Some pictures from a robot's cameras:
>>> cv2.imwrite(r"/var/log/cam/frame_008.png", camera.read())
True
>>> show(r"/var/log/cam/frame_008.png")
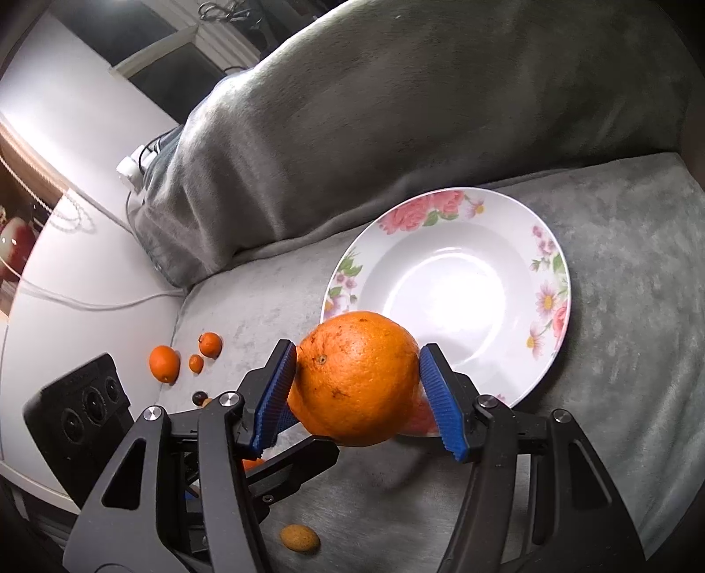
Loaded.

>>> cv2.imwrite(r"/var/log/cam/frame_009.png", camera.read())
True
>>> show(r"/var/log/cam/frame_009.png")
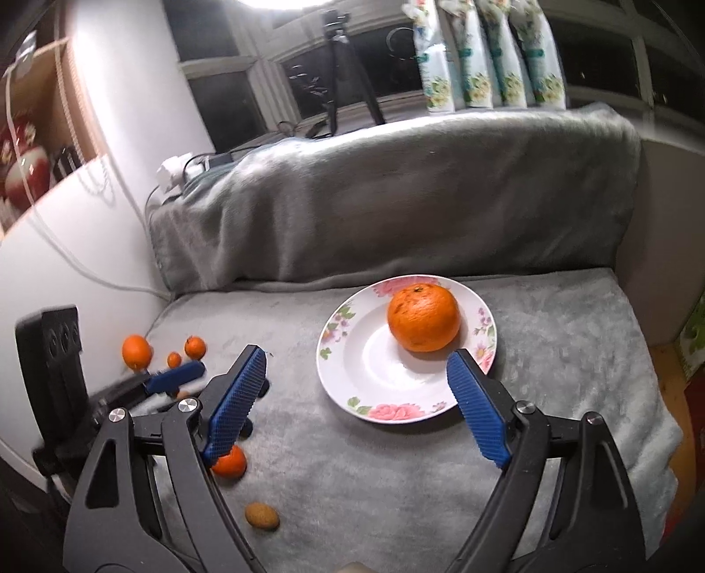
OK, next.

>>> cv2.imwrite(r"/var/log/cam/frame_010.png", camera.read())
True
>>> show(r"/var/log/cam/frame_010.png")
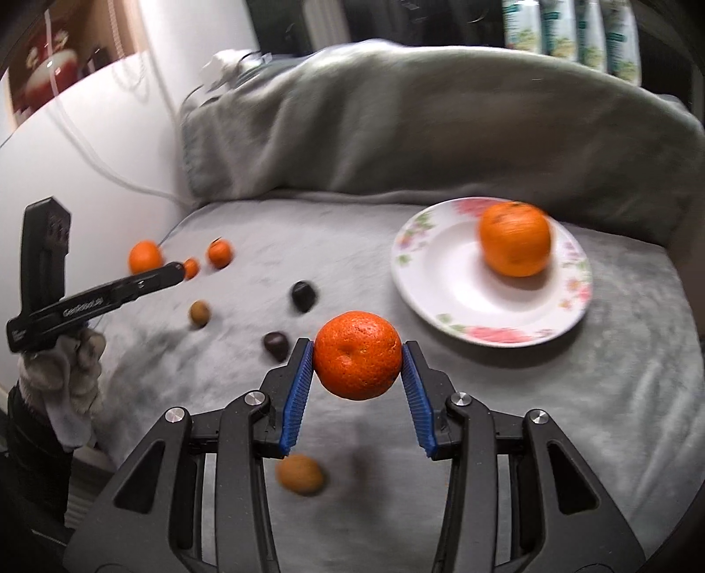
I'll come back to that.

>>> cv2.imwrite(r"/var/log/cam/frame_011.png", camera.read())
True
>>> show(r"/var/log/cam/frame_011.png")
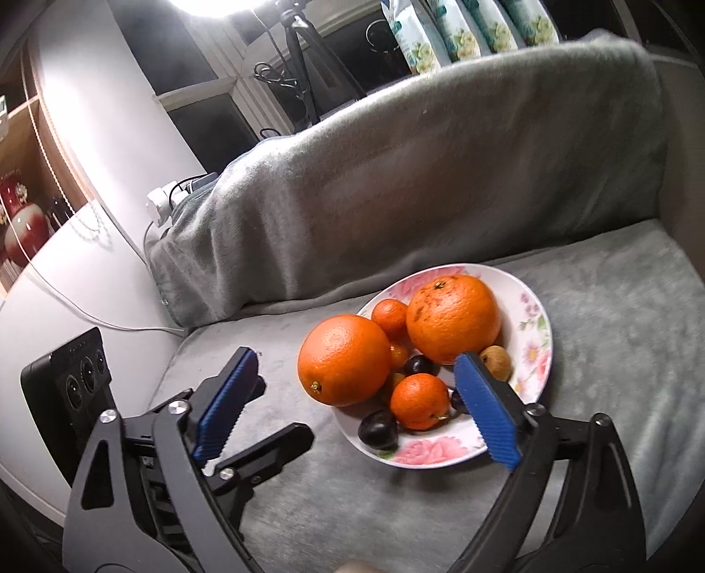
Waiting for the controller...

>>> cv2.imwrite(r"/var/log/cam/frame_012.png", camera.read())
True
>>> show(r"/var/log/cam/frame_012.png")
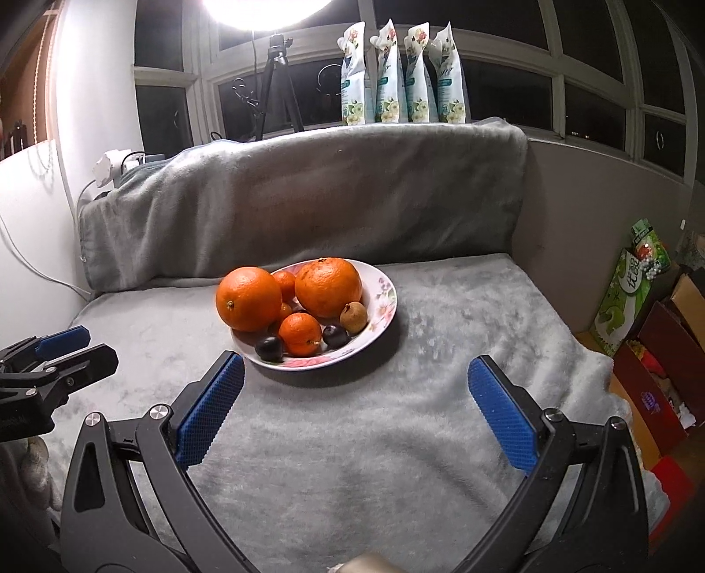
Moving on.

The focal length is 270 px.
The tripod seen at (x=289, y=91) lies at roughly 35 cm from the camera.
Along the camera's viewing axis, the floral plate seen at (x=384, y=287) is 30 cm out.
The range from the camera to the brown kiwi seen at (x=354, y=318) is 26 cm.
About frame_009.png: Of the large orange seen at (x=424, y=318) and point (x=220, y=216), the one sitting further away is point (x=220, y=216).
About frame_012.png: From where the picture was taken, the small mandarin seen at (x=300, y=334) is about 24 cm away.
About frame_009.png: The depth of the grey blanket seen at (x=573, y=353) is 19 cm.
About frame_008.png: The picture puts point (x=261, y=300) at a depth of 33 cm.
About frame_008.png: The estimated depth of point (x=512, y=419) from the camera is 6 cm.
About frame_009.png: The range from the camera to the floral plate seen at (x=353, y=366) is 27 cm.
